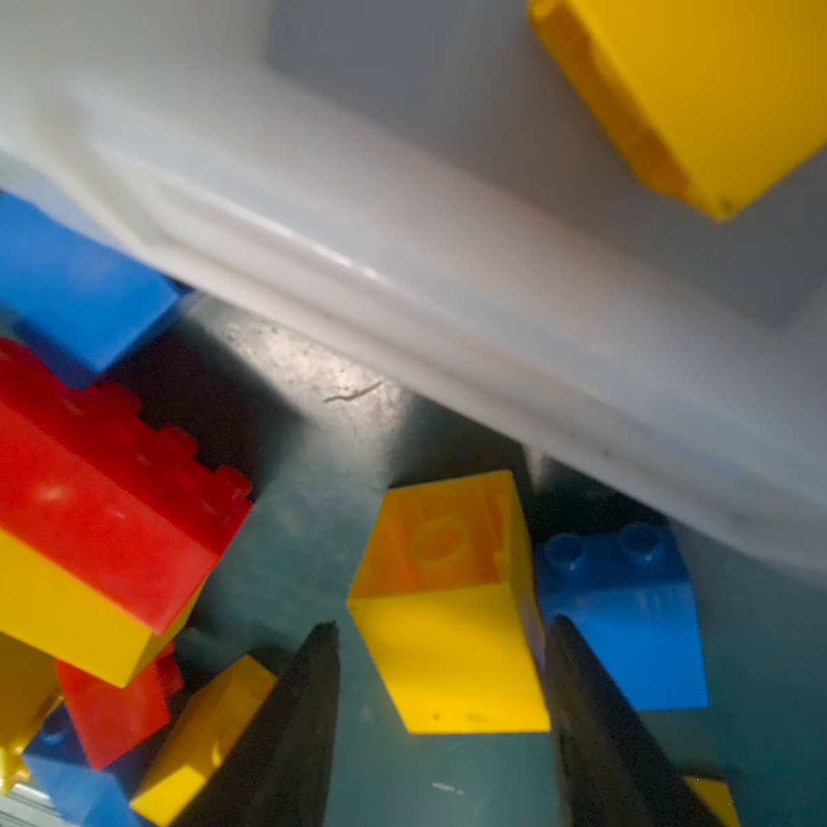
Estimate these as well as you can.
(1) If you cut the picture in two and binned the half with the blue lego seen at (626, 615), which half, right or left, did you bin?
Solution: right
(2) If this photo were rotated 360 degrees, which side would the blue lego seen at (626, 615) be on, left or right?
Solution: right
